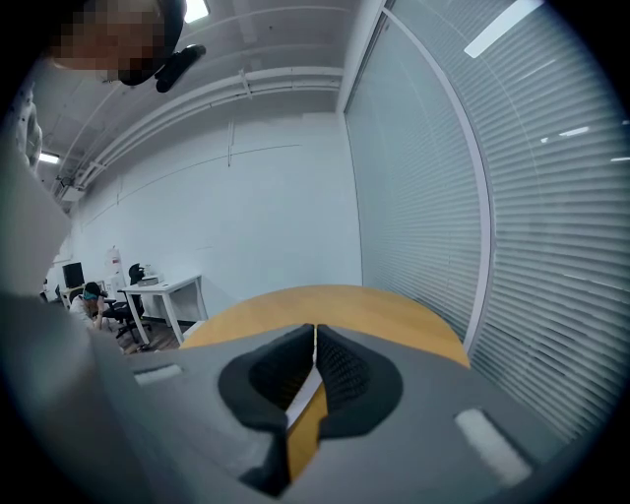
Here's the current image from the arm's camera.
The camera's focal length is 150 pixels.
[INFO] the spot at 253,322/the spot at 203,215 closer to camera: the spot at 253,322
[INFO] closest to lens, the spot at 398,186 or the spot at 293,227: the spot at 398,186
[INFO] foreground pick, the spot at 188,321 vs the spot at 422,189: the spot at 422,189
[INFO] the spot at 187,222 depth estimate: 157 cm
